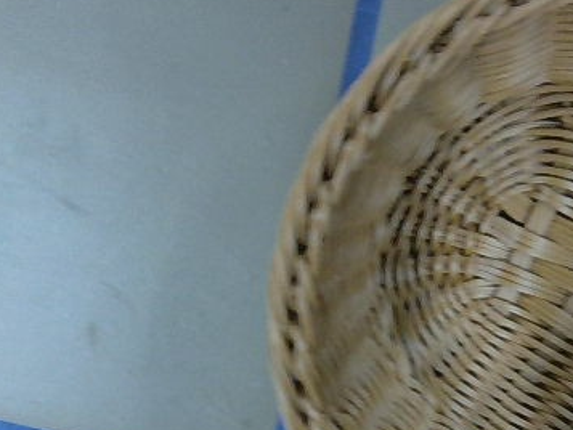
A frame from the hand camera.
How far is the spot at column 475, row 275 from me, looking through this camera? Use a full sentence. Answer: In this image, the depth of the spot at column 475, row 275 is roughly 29.9 centimetres.
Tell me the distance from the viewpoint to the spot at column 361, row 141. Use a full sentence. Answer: The camera sees the spot at column 361, row 141 at a depth of 23.7 centimetres.
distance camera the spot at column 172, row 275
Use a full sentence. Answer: In camera coordinates, the spot at column 172, row 275 has a depth of 32.9 centimetres.
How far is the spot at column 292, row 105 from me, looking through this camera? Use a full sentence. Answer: The spot at column 292, row 105 has a depth from the camera of 30.7 centimetres.
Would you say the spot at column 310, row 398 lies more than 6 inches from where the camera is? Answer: Yes.
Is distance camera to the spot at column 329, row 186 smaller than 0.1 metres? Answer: No.
